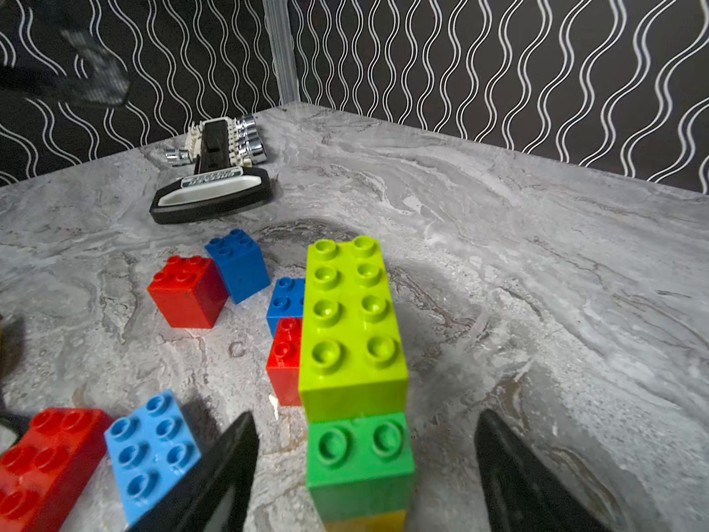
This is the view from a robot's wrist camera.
[request] In the picture from the camera on the wrist, what's the up/down difference between the green brick near (x=353, y=373) and the gripper's direction line, in millimeters?
[reply] up by 22
[request] Could you tell me how far to the left or right the lego near (x=153, y=447) is from the fingers, in millimeters?
[reply] left by 105
[request] Give the vertical distance between the gripper's pointing direction and the lego near (x=153, y=447) in the hand-mounted camera view. (in millimeters)
[reply] down by 53
[request] Tell me how far into the scene the green brick near (x=353, y=373) sits, measured from the camera. (in millimeters) Leave out the unit.
[reply] 86
[request] If the hand keeps moving straight where it points, how far until the fingertips are level with the lego near (x=153, y=447), in millimeters? Leave out the unit.
[reply] 28
[request] The green brick near (x=353, y=373) sideways from the fingers: how far, in millimeters?
[reply] left by 5
